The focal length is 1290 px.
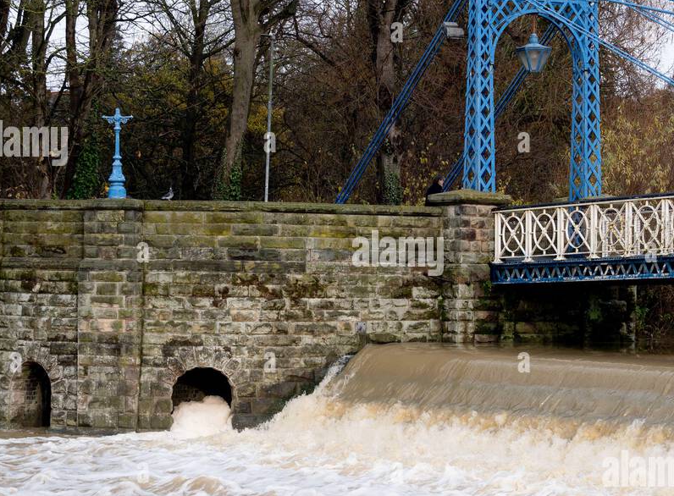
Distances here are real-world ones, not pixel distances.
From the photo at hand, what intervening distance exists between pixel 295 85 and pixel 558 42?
35.7 ft

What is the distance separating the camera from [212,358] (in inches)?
815

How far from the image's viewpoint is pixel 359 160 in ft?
99.0

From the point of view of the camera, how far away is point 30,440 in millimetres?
19888

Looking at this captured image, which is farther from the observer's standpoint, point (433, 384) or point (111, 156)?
point (111, 156)

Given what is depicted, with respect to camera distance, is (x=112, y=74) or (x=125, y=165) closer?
(x=112, y=74)

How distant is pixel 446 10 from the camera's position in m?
30.0

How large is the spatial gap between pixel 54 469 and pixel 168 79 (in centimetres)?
1954

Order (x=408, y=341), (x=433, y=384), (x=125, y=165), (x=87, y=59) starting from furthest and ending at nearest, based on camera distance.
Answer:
(x=125, y=165) → (x=87, y=59) → (x=408, y=341) → (x=433, y=384)

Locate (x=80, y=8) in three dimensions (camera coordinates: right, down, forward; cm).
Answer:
(-539, -502, 2751)

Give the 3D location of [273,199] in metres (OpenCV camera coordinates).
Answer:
(-1.77, -1.36, 36.35)

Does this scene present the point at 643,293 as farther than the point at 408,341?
Yes

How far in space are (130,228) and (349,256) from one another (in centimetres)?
353

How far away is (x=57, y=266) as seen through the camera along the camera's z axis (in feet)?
69.3

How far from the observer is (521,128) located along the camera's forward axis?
29.7 meters

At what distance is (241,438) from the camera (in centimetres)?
1961

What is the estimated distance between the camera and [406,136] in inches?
1182

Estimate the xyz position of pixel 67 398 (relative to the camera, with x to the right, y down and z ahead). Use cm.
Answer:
(-432, 241, 2077)

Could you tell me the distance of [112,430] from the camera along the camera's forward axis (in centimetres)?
2042

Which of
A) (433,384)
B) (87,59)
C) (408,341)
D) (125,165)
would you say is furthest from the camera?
(125,165)

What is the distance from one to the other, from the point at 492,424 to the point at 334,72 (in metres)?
17.5

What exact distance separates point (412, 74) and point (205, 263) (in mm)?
7007

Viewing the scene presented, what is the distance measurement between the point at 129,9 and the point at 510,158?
30.5 ft
